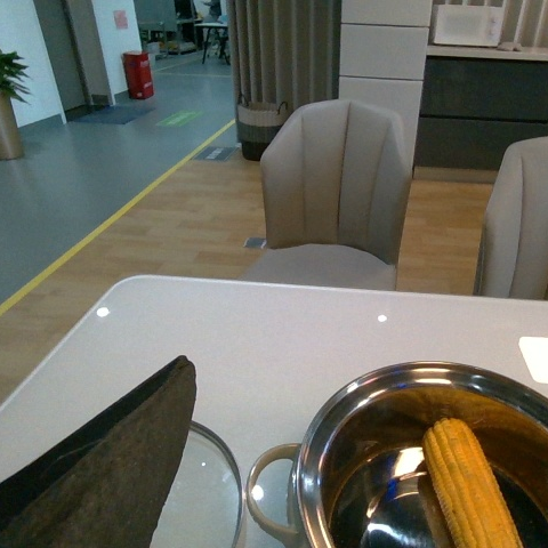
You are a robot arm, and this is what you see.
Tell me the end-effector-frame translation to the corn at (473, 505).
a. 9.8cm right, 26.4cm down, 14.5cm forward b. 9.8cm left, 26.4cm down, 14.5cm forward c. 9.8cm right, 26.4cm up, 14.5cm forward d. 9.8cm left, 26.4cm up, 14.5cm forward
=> a
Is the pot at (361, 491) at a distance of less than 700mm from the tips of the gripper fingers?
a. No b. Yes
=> b
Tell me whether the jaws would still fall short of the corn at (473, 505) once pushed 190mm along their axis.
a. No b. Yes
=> a
